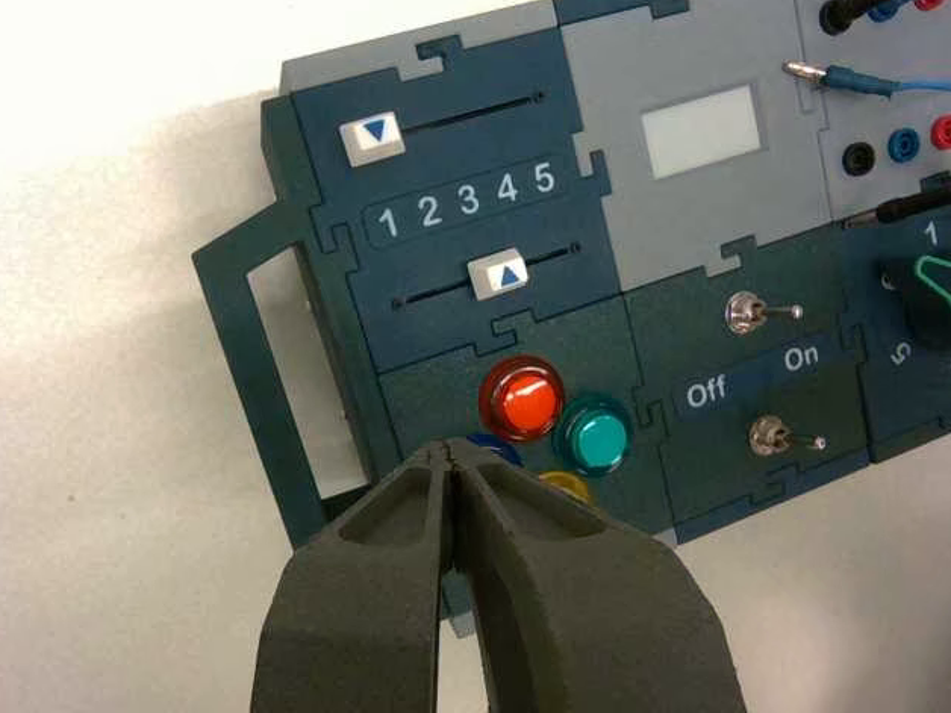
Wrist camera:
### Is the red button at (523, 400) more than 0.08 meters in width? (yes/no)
no

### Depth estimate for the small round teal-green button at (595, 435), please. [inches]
Somewhere near 9.6 inches.

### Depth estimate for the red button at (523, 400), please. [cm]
23.6 centimeters, roughly.

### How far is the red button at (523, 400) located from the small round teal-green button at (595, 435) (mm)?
approx 32 millimeters

